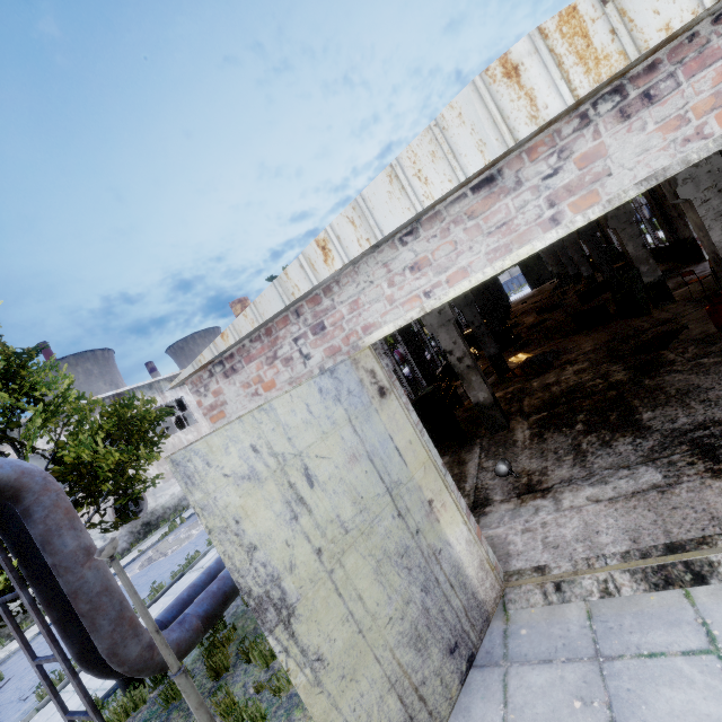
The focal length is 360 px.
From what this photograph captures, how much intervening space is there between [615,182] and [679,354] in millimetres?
7634

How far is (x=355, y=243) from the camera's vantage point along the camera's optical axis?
4.43m

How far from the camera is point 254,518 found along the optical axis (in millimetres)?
3242

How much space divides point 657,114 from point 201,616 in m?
9.61

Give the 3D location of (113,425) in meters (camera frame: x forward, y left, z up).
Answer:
(8.41, 5.77, -1.51)

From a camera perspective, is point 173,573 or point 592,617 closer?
point 592,617

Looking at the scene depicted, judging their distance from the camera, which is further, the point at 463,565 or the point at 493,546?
the point at 493,546

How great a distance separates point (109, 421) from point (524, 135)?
969 cm

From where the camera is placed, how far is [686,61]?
125 inches

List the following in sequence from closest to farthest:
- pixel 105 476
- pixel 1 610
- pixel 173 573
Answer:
pixel 1 610 < pixel 105 476 < pixel 173 573

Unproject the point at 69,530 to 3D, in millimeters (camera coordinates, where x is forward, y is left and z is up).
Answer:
(5676, 4585, -2669)

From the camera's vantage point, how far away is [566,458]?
7184 mm

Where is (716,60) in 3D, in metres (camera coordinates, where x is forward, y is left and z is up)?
(3.11, -3.07, 2.59)

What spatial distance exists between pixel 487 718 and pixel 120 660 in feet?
17.9

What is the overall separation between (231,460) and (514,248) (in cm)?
368

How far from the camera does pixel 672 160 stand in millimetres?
3367

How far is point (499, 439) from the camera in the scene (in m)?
9.66

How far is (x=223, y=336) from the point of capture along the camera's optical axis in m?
5.56

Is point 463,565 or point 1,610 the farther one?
point 1,610

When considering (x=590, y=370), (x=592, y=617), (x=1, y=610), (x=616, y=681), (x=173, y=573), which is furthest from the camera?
(x=173, y=573)

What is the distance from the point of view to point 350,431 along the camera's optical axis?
4215mm

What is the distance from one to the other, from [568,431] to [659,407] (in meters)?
1.72

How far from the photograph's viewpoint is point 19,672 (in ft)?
40.6
